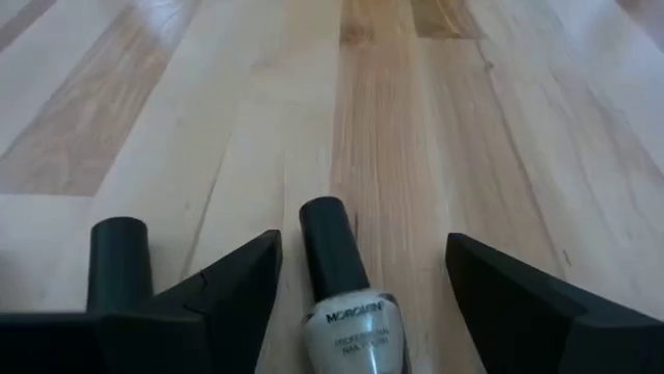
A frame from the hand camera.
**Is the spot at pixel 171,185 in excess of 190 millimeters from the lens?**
nope

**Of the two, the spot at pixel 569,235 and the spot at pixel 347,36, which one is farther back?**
spot at pixel 347,36

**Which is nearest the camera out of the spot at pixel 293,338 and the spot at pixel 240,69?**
spot at pixel 293,338

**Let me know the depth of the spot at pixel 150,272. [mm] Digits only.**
100

